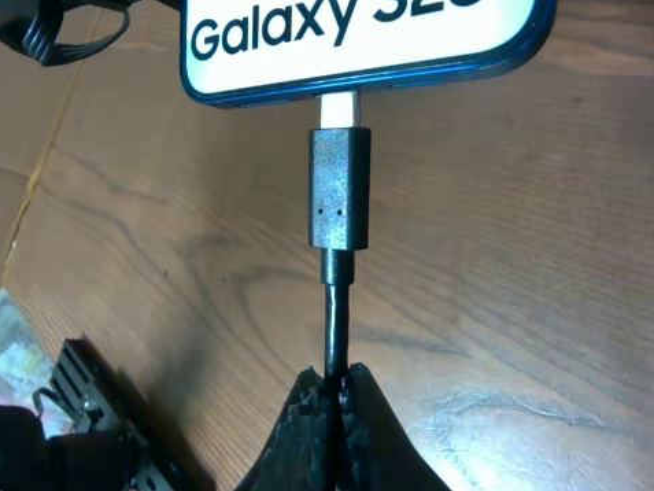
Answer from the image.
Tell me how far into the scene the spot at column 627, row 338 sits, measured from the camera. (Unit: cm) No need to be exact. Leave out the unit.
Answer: 22
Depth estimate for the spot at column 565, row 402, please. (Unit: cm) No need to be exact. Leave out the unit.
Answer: 23
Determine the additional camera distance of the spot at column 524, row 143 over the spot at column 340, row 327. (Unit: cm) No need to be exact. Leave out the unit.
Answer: 18
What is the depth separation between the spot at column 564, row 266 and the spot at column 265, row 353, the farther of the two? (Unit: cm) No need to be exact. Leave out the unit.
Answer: 12
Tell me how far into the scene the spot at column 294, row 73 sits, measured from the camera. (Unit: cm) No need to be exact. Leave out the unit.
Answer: 9
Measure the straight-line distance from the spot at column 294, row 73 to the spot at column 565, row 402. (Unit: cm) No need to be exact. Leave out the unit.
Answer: 22
